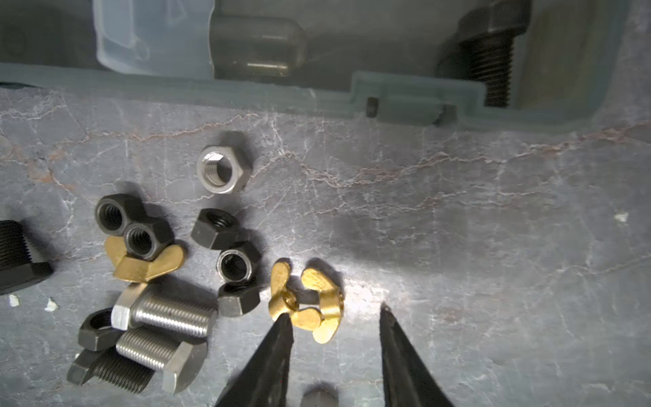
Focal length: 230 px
Q: Please report the distance between the lens and the spot at column 165, row 217.
A: 141 mm.
Q: Estimate how far from the lens the spot at column 275, row 140 is.
A: 126 mm.
Q: please estimate depth for the spot at column 402, row 225
A: 126 mm.
Q: Which is the more faraway one, the spot at column 355, row 81 or the spot at column 88, row 255?
A: The spot at column 88, row 255.
